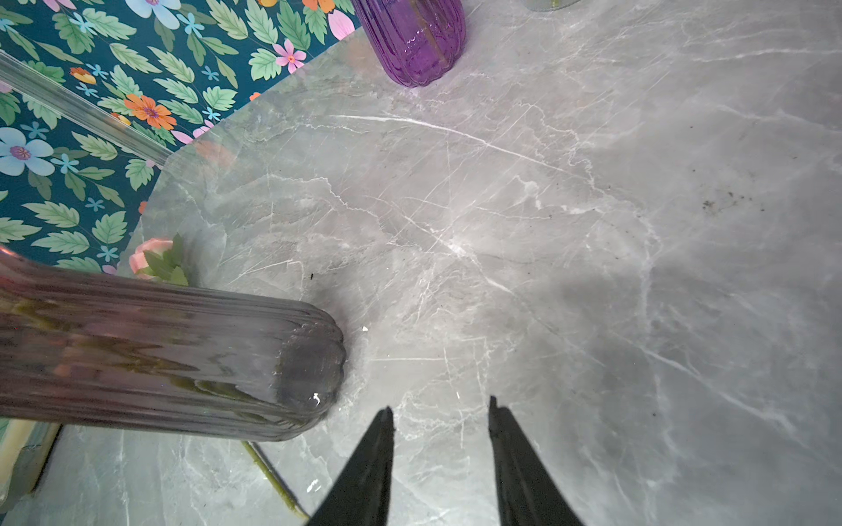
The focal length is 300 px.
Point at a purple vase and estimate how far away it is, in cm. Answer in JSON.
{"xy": [413, 30], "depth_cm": 30.6}
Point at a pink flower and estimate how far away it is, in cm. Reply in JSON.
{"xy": [290, 57], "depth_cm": 56.2}
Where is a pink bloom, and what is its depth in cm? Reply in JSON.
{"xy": [159, 245], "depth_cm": 44.9}
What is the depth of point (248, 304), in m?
0.209
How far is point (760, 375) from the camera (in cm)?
14.0
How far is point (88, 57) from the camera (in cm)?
55.6
